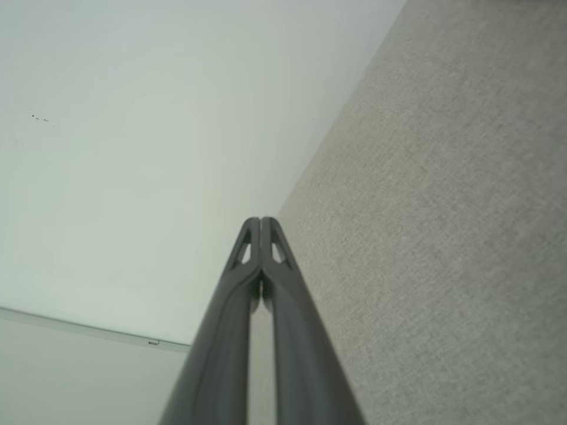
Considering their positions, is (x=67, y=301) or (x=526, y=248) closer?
(x=526, y=248)

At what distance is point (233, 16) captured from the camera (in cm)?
49.7

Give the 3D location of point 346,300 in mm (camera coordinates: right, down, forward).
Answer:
(51, 72, 245)

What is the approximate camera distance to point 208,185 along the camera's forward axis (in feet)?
2.267

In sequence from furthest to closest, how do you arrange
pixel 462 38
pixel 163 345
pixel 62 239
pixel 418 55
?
pixel 163 345
pixel 62 239
pixel 418 55
pixel 462 38

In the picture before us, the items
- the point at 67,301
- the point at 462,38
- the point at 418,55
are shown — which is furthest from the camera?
the point at 67,301

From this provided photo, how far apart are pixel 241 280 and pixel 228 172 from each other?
0.623m

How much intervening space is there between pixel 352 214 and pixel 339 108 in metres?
0.403

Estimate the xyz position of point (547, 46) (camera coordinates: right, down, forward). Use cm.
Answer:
(14.6, -9.1, 16.2)

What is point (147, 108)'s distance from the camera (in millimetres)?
575

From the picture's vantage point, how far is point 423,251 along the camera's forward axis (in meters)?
0.194

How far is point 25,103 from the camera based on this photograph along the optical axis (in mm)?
548

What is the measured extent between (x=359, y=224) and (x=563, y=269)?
14.2 cm

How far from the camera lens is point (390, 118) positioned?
0.904ft

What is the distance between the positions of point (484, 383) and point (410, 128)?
181 mm

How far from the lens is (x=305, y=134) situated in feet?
2.090

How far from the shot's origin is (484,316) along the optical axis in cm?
15.2

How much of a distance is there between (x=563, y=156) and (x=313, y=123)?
1.695 feet

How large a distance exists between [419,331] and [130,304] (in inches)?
39.36

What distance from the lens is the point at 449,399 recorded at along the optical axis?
155 mm

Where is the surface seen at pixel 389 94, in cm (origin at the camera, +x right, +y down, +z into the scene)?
(10.4, -11.7, 29.1)

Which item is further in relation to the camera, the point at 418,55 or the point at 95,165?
the point at 95,165

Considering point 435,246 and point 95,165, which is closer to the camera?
point 435,246
